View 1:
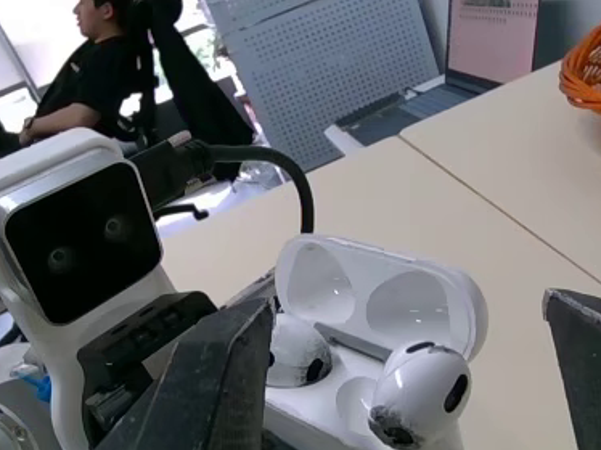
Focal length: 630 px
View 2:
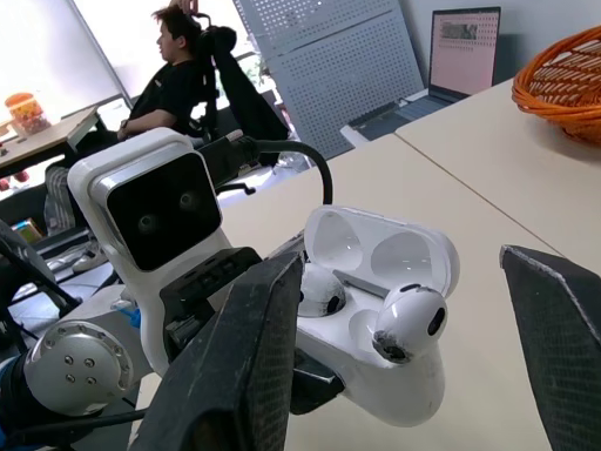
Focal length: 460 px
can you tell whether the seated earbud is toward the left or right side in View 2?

right

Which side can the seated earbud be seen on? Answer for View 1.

right

